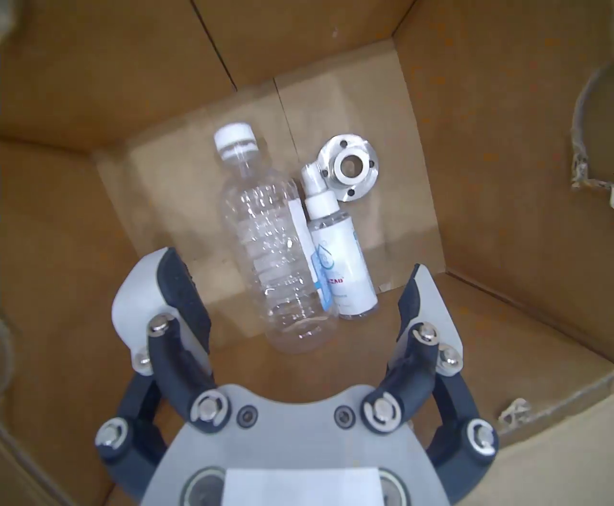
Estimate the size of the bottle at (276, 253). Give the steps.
Actual size ≈ 18.7 cm
Edges: (234, 123), (307, 350)
Apparent size = √((307 − 234)² + (350 − 123)²) = 238 px
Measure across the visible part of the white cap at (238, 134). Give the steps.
Actual size ≈ 2.8 cm
Edges: (214, 140), (252, 131)
Apparent size = √((252 − 214)² + (140 − 131)²) = 39 px
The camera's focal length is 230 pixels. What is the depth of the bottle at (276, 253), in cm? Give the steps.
Depth = focal length × actual size ÷ apparent size = 230 × 18.7 ÷ 238 = 18.1 cm
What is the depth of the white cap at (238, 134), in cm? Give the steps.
Depth = focal length × actual size ÷ apparent size = 230 × 2.8 ÷ 39 = 16.5 cm
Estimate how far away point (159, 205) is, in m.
0.213
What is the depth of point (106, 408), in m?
0.142
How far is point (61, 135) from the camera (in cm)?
15.3
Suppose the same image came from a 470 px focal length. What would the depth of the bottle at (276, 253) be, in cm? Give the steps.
Depth = focal length × actual size ÷ apparent size = 470 × 18.7 ÷ 238 = 36.9 cm
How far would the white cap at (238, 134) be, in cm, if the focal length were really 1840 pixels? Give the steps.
Depth = focal length × actual size ÷ apparent size = 1840 × 2.8 ÷ 39 = 132.1 cm
